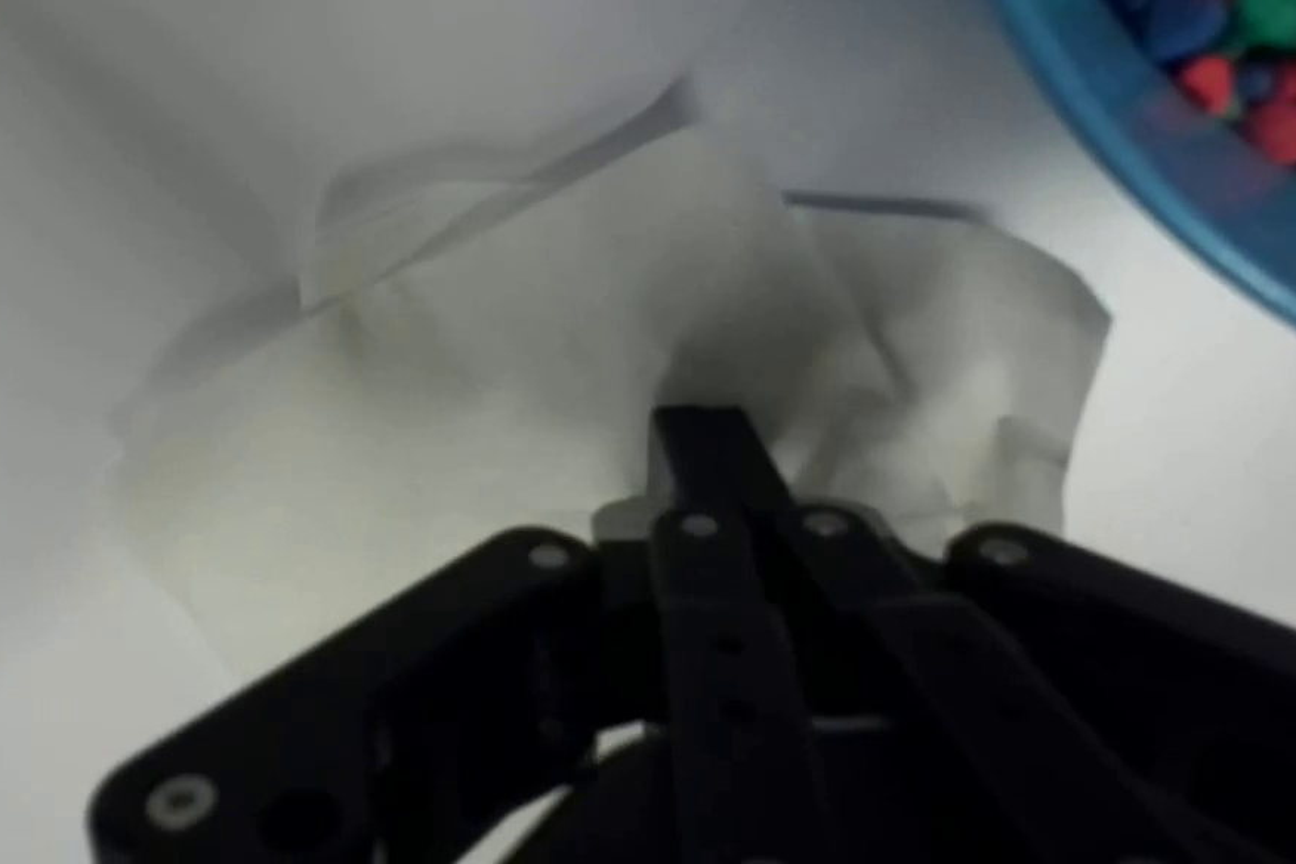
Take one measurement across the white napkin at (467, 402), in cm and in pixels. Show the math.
Physical size ≈ 15.7 cm
Edge pixels: (124, 466), (1084, 289)
Size in the image = √((1084 - 124)² + (466 - 289)²) = 976 px
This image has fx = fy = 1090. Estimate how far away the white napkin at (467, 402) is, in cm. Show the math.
Depth = focal length · physical size / size in the image = 1090 · 15.7 / 976 = 17.5 cm
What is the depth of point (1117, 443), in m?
0.17
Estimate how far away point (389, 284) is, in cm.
17.0
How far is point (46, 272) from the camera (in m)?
0.18
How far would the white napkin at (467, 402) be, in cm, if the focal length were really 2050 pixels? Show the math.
Depth = focal length · physical size / size in the image = 2050 · 15.7 / 976 = 33.0 cm
